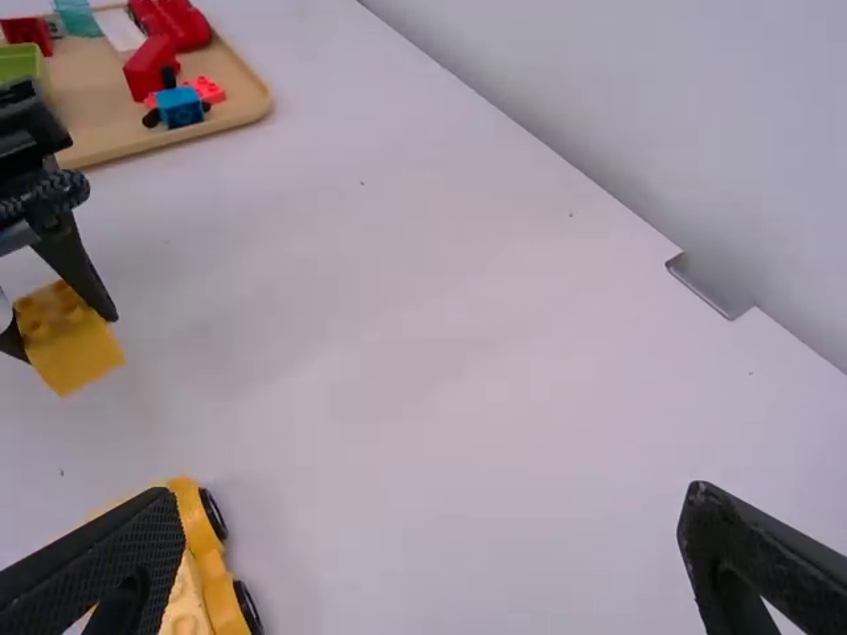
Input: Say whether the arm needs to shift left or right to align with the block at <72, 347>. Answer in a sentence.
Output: With respect to the fingers, the block at <72, 347> is located on the left.
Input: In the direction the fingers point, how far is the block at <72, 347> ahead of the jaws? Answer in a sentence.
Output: Moving straight along its axis, the tool tip reaches the level of the block at <72, 347> after 5.2 inches.
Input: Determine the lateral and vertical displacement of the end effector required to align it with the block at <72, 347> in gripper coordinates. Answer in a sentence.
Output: The in-plane displacement from the gripper axis to the block at <72, 347> amounts to 6.3 inches to the left and 1.5 inches down.
